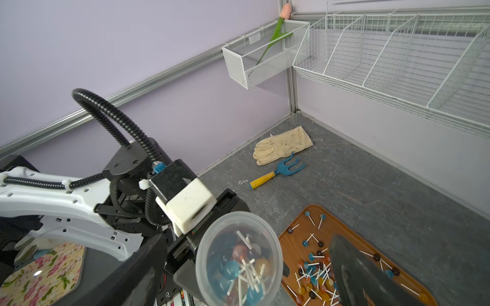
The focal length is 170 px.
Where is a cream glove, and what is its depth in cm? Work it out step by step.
Location: (274, 148)
Edges: (253, 154), (308, 135)
Size in the image = sqrt((308 - 253)**2 + (154 - 135)**2) = 58 px
Physical size ~ 24.6 cm
Distance from the camera = focal length * physical size / size in the image = 170 * 24.6 / 58 = 72.1 cm
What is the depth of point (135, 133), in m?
0.169
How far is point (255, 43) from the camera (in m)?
0.639
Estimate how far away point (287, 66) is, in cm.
59.6
